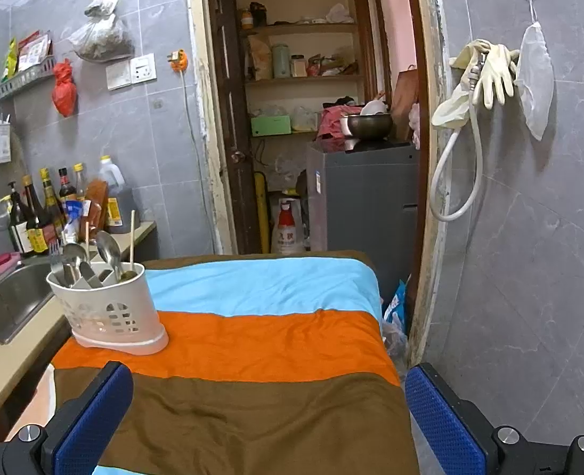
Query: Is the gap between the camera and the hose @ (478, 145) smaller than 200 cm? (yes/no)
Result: yes
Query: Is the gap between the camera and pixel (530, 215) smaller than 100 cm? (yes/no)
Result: yes
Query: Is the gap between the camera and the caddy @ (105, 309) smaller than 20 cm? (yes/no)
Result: no
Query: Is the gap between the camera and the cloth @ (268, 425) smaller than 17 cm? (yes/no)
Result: no
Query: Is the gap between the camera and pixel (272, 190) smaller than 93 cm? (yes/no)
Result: no
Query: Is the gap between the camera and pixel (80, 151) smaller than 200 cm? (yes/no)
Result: yes
